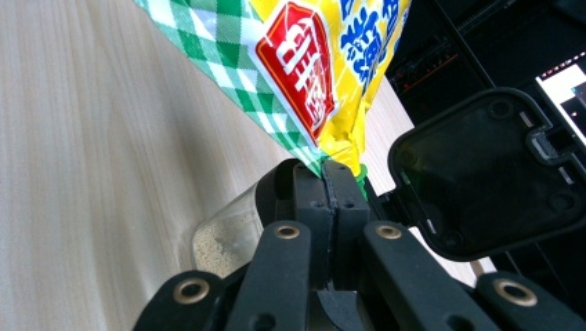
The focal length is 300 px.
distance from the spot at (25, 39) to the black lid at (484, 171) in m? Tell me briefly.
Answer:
Close to 0.253 metres.
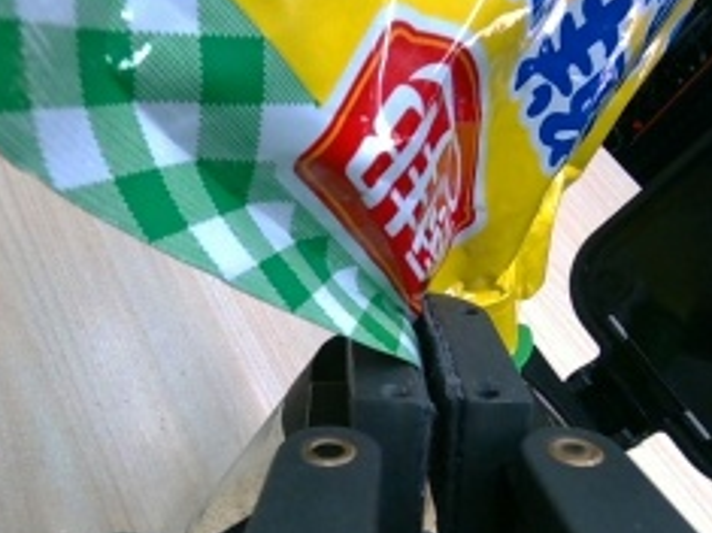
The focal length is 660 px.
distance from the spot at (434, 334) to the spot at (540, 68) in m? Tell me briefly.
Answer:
Close to 0.040 metres.
